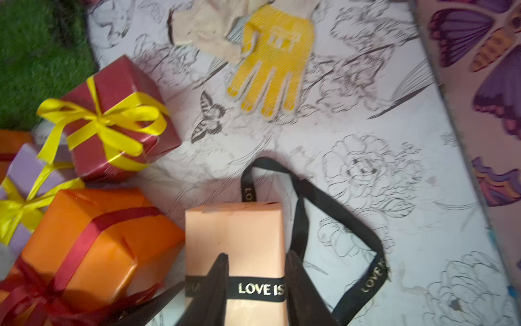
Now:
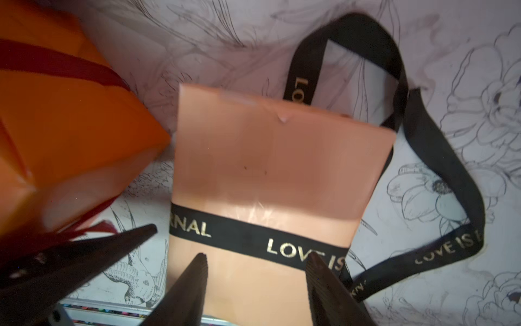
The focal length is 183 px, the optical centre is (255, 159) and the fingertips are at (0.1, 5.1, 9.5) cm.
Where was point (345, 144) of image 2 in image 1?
[260, 218]
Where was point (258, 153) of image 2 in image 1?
[223, 234]
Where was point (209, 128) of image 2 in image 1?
[200, 227]
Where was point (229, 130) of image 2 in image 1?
[209, 226]
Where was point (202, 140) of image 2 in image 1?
[197, 234]
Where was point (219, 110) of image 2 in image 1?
[203, 218]
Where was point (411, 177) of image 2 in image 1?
[329, 226]
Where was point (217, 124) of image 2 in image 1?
[203, 224]
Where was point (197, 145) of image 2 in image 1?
[195, 237]
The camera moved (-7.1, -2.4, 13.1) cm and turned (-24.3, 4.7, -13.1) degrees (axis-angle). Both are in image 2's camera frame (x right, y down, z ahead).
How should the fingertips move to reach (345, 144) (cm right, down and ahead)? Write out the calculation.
Match in image 1: (260, 218)
Lens distortion: small
With the camera's turn undone = (260, 218) rotated by (24.3, -4.7, 13.1) degrees = (241, 137)
Shift in x = 241 - 345 = -104 px
Pixels from centre = 241 - 255 = -14 px
Depth = (focal length × move right - pixels from centre × move ahead) / shift = (183 × (-7.1) - (-14) × 13.1) / (-104) = (-1299.3 - (-183.4)) / (-104) = -1115.9 / (-104) = 10.7 cm
Right of the camera = (x - centre x) × depth / focal length = (345 - 255) × 10.7 / 183 = 5.3 cm
Down from the camera = (y - centre y) × depth / focal length = (144 - 159) × 10.7 / 183 = -0.9 cm
Offset = (right, down, depth) - fingertips = (5.3, -0.9, 10.7) - (0.1, 5.1, 9.5) = (5.2, -6.0, 1.2) cm
Is that point where the fingertips would close? no
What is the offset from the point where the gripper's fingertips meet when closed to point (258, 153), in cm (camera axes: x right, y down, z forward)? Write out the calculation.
Match in image 1: (223, 234)
Lens distortion: small
With the camera's turn undone = (223, 234) rotated by (24.3, -4.7, 13.1) degrees = (203, 144)
Shift in x = 203 - 258 = -55 px
Pixels from centre = 203 - 255 = -52 px
Depth = (focal length × move right - pixels from centre × move ahead) / shift = (183 × (-7.1) - (-52) × 13.1) / (-55) = (-1299.3 - (-681.2)) / (-55) = -618.1 / (-55) = 11.2 cm
Right of the camera = (x - centre x) × depth / focal length = (258 - 255) × 11.2 / 183 = 0.2 cm
Down from the camera = (y - centre y) × depth / focal length = (153 - 159) × 11.2 / 183 = -0.4 cm
Offset = (right, down, depth) - fingertips = (0.2, -0.4, 11.2) - (0.1, 5.1, 9.5) = (0.1, -5.5, 1.7) cm
Is that point where the fingertips would close? no
